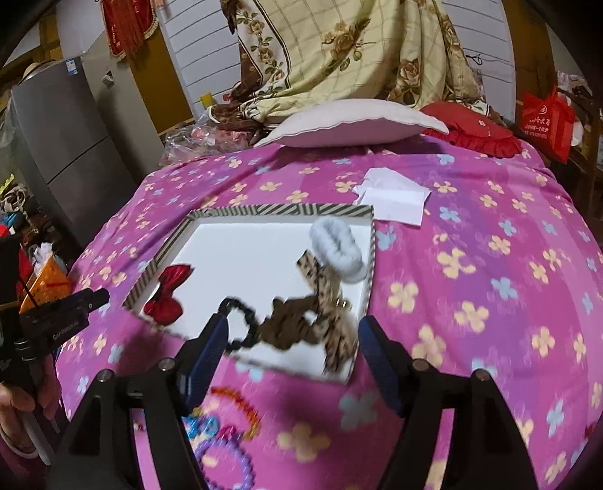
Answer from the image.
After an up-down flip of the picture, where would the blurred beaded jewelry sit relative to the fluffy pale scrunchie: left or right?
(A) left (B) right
A
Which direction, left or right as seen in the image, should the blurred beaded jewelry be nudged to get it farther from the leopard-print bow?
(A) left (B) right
A
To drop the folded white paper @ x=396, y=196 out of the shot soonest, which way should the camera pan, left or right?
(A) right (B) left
B
